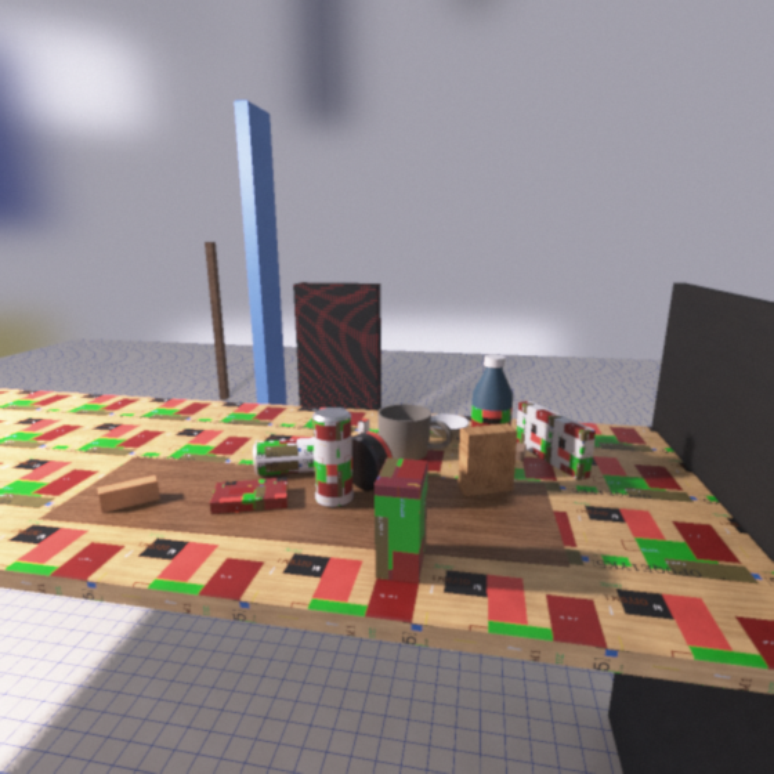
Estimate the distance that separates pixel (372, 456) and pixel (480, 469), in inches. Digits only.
6.2
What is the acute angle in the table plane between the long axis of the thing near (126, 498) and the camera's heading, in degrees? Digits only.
59
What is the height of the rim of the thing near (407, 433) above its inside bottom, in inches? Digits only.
2.8
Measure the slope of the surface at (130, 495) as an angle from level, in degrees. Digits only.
89
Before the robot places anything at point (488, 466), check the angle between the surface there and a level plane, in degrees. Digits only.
90
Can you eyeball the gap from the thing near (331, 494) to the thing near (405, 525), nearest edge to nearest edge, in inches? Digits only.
4.2
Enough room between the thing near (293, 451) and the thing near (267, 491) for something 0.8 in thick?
Yes.
